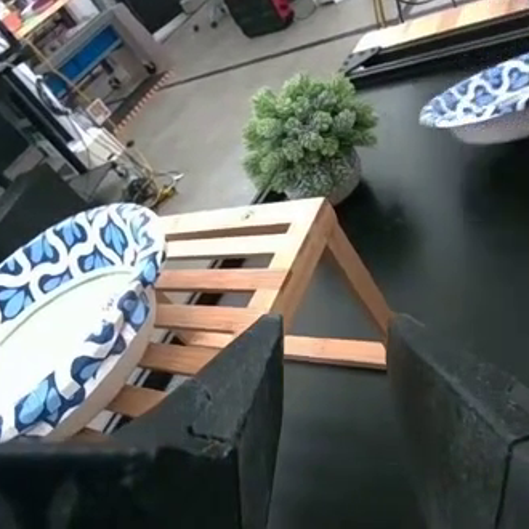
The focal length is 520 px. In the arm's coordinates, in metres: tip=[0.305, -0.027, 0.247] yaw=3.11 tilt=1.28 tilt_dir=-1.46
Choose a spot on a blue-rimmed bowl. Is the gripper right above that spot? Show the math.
Blue-rimmed bowl: at (21, 363)
Going straight down, the gripper lands: below the picture
Gap right in the picture ≈ -0.236 m
Gap up in the picture ≈ 0.134 m
Picture right, in the arm's axes = (cos(yaw), sin(yaw)) = (cos(3.11), sin(3.11)) = (-1.000, 0.032)
Picture up, in the arm's axes = (-sin(yaw), cos(yaw)) = (-0.032, -1.000)
Move = gap right * picture right + gap up * picture up = -0.236 * (-1.000, 0.032) + 0.134 * (-0.032, -1.000) = (0.232, -0.142) m
New position = tip + move = (0.305, -0.027) + (0.232, -0.142) = (0.537, -0.169) m
Distance to move = sqrt(0.232^2 + (-0.142)^2) = 0.272 m
Lined up (within 0.02 m)? 0.272 >= 0.02, so no
